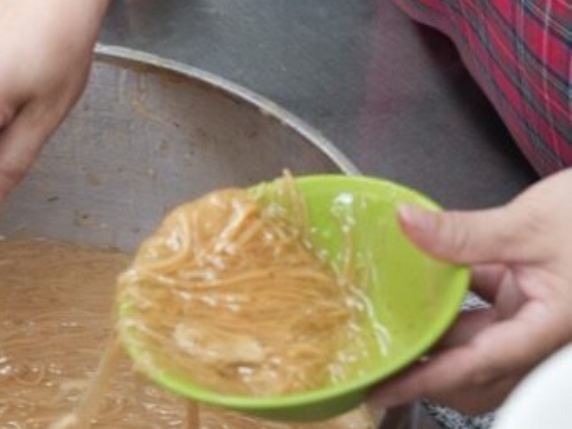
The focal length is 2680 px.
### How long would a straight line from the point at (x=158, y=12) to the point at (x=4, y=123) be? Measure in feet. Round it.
Around 1 ft, point to point.

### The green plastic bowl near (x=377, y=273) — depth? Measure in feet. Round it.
Its depth is about 4 ft.

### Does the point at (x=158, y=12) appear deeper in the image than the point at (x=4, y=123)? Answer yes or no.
Yes

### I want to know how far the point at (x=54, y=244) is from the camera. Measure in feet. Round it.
It's roughly 5 ft from the lens.

